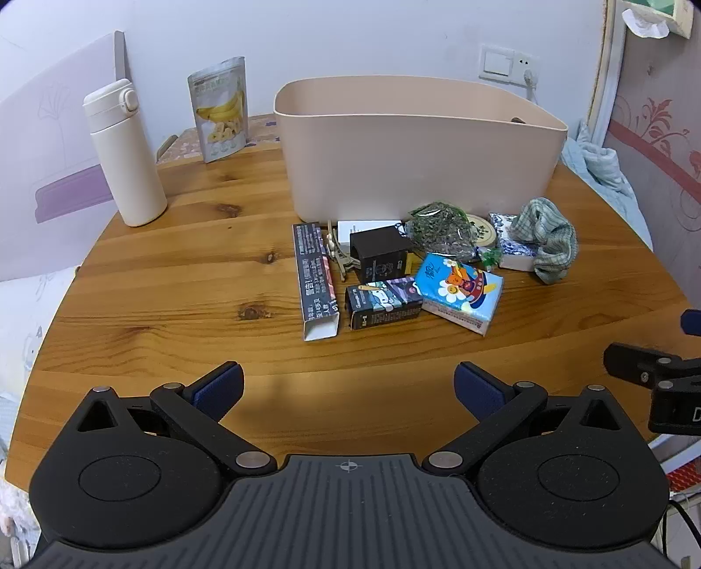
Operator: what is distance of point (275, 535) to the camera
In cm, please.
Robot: That's 4.0 cm.
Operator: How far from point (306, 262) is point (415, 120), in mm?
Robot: approx 142 mm
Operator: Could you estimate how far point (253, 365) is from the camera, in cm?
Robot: Somewhere near 21.5 cm.
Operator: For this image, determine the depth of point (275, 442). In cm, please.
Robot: 17.7 cm.
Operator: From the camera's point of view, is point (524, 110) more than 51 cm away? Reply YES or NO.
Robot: NO
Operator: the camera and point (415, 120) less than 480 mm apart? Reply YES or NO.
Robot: YES
